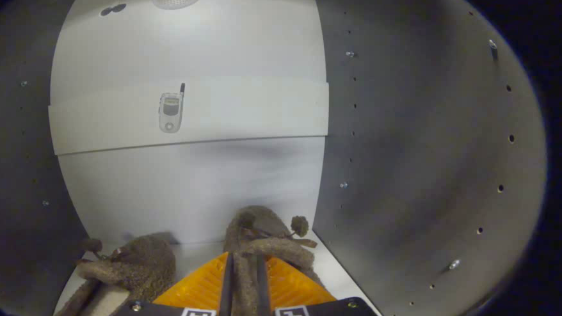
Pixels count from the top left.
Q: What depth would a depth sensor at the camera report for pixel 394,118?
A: about 146 mm
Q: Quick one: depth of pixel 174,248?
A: about 225 mm
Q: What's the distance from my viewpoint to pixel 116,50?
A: about 148 mm
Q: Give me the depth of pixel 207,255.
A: about 220 mm
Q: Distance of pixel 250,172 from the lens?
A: about 234 mm
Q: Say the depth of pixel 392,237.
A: about 145 mm
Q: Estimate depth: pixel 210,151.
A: about 213 mm
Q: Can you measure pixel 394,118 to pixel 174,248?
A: about 296 mm
